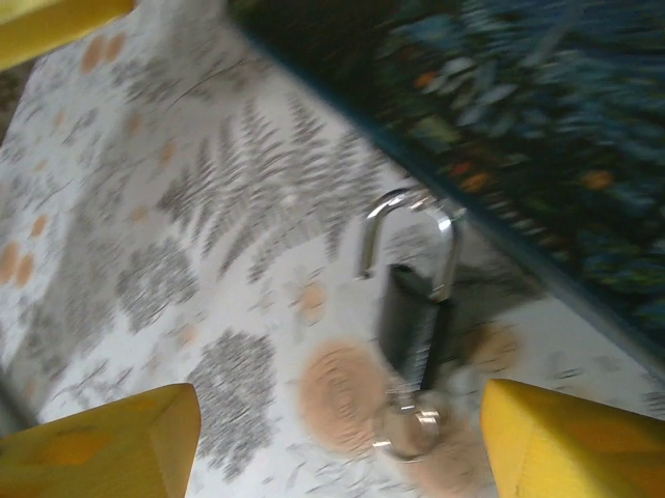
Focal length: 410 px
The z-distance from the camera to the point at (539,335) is 12.3 cm.
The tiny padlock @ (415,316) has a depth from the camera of 12.6 cm.
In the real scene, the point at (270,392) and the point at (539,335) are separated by 10.7 cm, point to point.
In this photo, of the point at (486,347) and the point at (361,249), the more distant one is the point at (361,249).
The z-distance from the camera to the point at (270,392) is 17.1 cm.
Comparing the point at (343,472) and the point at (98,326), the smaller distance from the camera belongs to the point at (343,472).
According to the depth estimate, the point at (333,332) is 16.2 cm from the camera.
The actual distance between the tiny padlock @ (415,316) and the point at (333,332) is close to 4.6 cm.
